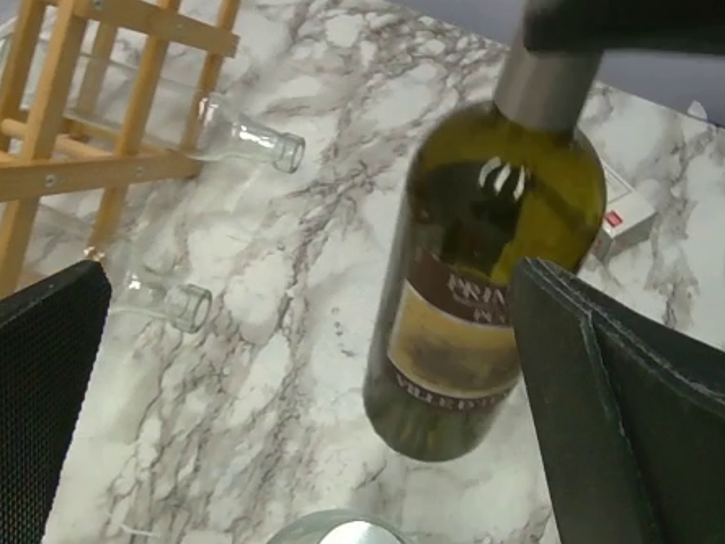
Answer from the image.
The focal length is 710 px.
the light wooden lattice wine rack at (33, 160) offset left or right of the jaws	0.16 m to the left.
fingertip distance (the bottle at (505, 177))	0.10 m.
remaining gripper advance to the light wooden lattice wine rack	0.18 m.
